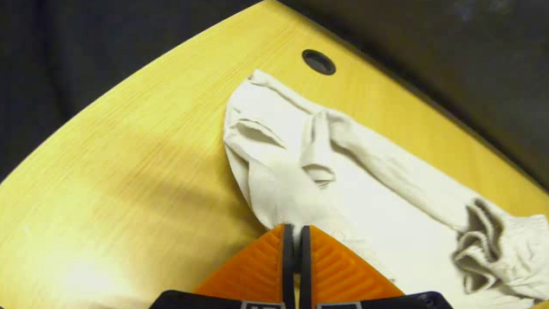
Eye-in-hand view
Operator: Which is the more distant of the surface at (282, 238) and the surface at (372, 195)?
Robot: The surface at (372, 195)
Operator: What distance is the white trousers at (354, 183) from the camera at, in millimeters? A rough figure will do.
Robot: About 224 mm
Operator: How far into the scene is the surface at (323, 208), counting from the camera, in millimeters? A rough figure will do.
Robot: About 168 mm
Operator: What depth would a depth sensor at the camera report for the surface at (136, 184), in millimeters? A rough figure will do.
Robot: About 163 mm
